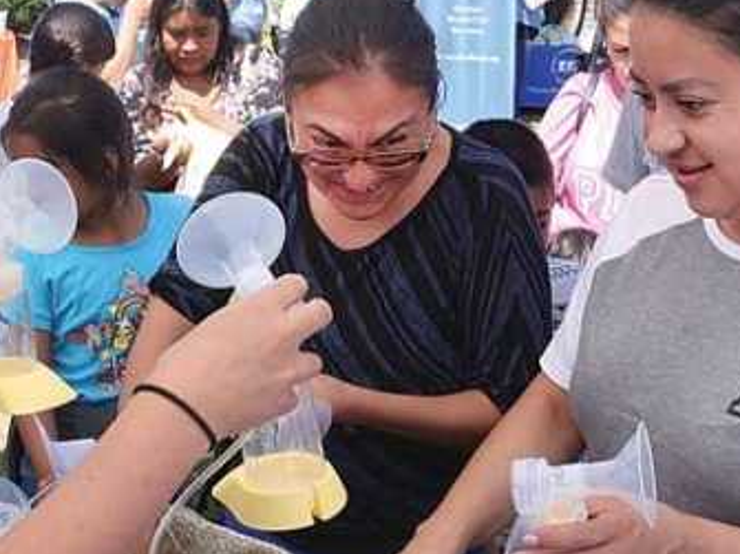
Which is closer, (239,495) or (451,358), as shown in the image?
(239,495)

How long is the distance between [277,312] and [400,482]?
1.08 meters

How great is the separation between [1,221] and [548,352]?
2.54 ft

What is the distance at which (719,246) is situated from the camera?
160 centimetres

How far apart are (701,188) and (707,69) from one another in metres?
0.14

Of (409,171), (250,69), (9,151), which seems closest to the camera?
(409,171)

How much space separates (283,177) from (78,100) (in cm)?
109

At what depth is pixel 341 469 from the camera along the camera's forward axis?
214 cm

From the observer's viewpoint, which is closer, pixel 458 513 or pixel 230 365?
pixel 230 365

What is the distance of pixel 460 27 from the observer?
9.51m

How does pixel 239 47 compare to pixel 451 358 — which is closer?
pixel 451 358

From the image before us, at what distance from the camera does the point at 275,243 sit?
1.40 metres

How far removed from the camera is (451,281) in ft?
6.80

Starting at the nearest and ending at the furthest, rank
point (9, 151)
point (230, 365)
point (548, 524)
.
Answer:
point (230, 365) → point (548, 524) → point (9, 151)

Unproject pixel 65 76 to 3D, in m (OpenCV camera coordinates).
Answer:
(-0.75, -0.50, 3.17)

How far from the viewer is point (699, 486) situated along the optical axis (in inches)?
60.3

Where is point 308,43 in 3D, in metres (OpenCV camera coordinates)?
(-0.10, -0.37, 2.01)

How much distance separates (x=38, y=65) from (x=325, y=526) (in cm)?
323

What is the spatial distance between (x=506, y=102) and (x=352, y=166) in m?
7.85

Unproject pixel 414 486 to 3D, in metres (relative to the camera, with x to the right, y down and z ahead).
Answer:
(0.07, 0.36, 2.14)

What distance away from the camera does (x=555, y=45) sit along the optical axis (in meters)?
13.6

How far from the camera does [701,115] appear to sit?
153cm

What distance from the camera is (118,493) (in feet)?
3.10
